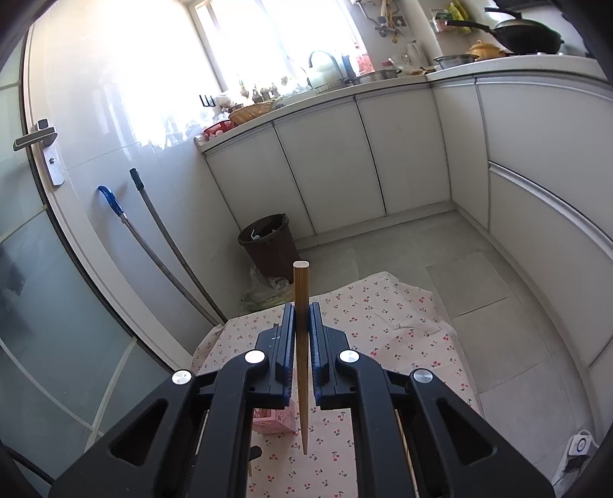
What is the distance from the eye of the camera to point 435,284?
0.827 m

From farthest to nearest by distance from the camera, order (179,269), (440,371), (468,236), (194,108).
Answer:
(194,108) → (468,236) → (179,269) → (440,371)

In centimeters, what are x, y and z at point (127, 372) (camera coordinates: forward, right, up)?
(36.4, -38.7, -26.3)

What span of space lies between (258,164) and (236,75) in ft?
3.219

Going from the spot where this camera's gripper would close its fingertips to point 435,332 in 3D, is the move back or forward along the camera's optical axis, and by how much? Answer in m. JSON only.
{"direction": "forward", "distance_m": 0.279}

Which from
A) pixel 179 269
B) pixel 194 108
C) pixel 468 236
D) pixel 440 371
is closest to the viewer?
pixel 440 371

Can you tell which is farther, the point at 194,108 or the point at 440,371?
the point at 194,108

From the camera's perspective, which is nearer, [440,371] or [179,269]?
[440,371]

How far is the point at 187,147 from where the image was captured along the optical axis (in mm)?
965

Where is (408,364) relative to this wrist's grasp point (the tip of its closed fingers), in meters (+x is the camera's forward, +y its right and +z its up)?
(0.247, 0.199, -0.171)

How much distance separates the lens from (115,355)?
361 millimetres

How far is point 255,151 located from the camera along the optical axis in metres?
1.074

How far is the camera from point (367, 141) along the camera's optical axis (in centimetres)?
100.3

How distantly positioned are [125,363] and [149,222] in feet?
1.602

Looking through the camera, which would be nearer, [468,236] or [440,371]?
[440,371]

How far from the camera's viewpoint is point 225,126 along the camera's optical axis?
109.2 cm

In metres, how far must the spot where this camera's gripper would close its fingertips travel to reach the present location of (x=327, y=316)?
0.441

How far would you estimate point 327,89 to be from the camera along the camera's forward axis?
1.199 metres

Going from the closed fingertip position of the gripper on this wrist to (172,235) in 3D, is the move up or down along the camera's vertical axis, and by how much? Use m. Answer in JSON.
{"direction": "up", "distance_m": 0.103}

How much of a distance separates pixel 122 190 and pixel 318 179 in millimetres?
876

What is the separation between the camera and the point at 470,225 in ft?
3.322

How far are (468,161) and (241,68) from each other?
164.2 centimetres

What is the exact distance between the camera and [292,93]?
4.517 ft

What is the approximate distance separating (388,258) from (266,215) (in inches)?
26.61

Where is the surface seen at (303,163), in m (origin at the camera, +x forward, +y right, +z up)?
(1.093, 0.005, 0.436)

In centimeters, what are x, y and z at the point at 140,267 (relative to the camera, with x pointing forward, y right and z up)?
(60.6, -50.0, -4.2)

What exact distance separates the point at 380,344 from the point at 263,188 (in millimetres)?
977
